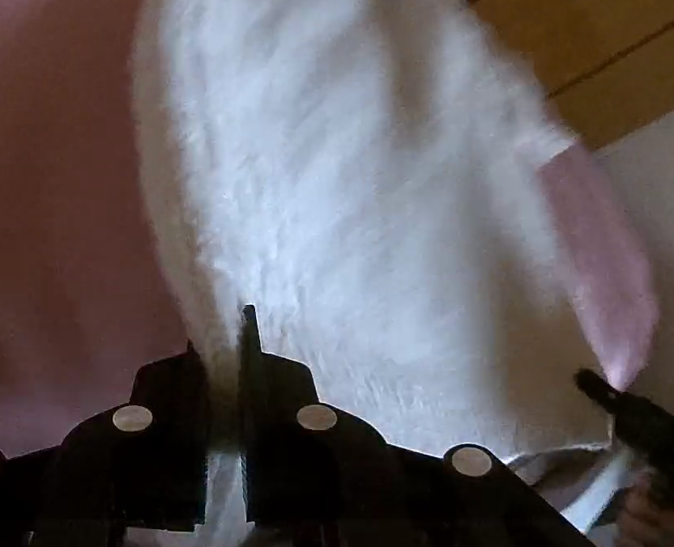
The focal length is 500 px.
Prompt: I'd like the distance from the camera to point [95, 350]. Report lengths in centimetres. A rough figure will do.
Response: 16 centimetres

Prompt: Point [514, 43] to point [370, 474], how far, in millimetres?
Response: 808 millimetres

